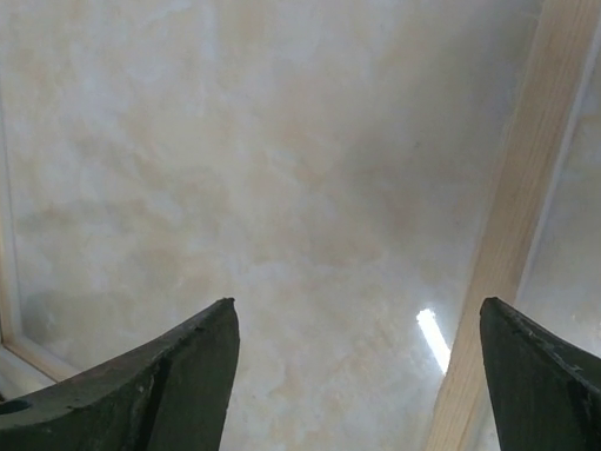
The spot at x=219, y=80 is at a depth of 0.227 m.
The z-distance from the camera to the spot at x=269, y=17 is 0.205 m.
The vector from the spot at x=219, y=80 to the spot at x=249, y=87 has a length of 0.017 m.
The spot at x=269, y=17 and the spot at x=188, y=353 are 0.145 m apart.
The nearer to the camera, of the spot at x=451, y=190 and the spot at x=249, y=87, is the spot at x=451, y=190.
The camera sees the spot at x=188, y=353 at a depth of 0.109 m.
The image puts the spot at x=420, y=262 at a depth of 0.189 m.
